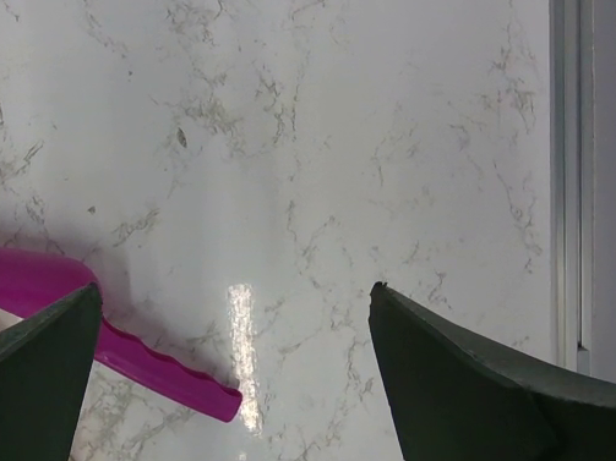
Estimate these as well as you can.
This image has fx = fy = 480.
Operator: By how much should the gripper move forward to bring its tips level with the magenta plastic scoop? Roughly is fine. Don't use digits.
Robot: Eighty-two millimetres.
Operator: How far left/right must the TCP travel to sit in line with the magenta plastic scoop? Roughly is fine. Don't use digits.
Robot: One hundred twenty-nine millimetres to the left.
